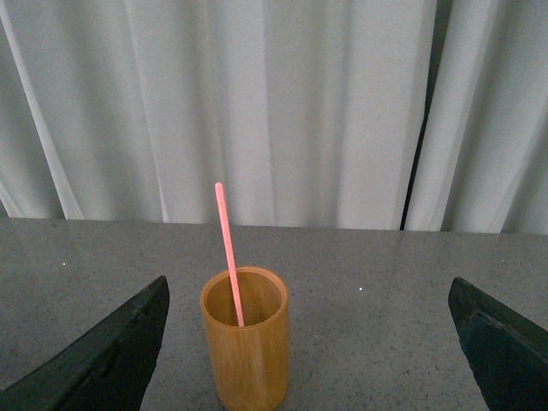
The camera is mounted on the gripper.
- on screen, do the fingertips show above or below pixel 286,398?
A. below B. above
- B
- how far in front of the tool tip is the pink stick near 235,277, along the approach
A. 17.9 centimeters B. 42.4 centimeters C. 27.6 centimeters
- A
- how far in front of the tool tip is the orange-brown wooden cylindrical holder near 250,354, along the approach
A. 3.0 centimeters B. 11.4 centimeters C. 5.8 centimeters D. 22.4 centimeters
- B
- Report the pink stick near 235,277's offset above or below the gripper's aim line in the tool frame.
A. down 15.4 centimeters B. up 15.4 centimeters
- A
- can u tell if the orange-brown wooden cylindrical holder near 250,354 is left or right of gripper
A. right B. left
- B
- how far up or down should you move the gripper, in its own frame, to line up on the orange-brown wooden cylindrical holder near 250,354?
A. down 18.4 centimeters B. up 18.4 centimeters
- A
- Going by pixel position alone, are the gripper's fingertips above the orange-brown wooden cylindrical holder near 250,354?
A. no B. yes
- B
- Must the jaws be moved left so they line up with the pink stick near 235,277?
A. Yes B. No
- A
